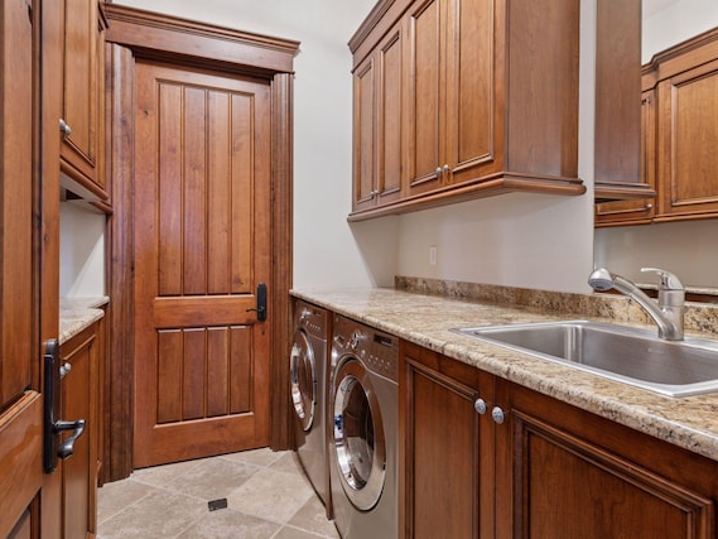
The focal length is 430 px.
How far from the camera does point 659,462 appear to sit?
1.94ft

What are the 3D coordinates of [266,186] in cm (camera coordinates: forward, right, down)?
(261, -56, -50)

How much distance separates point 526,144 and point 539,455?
1.06 metres

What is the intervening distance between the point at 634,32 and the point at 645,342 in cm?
104

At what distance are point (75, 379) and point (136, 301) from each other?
109 cm

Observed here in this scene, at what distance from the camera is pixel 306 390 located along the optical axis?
7.28 ft

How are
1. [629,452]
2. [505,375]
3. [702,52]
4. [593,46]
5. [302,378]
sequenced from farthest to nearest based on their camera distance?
[302,378] > [593,46] > [702,52] > [505,375] > [629,452]

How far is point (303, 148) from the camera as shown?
2.66 m

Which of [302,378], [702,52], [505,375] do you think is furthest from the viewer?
[302,378]

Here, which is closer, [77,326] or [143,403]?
[77,326]

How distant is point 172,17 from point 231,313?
1.67m

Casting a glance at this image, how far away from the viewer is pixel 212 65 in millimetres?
2498

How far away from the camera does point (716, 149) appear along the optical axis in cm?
124

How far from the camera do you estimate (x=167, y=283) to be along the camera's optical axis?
244cm

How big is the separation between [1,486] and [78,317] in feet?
3.88

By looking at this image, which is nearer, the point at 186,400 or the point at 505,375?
the point at 505,375

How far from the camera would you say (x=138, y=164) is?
7.77ft

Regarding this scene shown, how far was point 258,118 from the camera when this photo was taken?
2.60 metres

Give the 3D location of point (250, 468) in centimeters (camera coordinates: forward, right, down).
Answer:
(237, -60, 109)

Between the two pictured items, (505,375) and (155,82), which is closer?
(505,375)

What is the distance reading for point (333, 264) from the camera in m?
2.76

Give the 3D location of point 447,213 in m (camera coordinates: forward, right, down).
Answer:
(2.43, 0.50, -0.31)

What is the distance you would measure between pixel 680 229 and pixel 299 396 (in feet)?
6.13
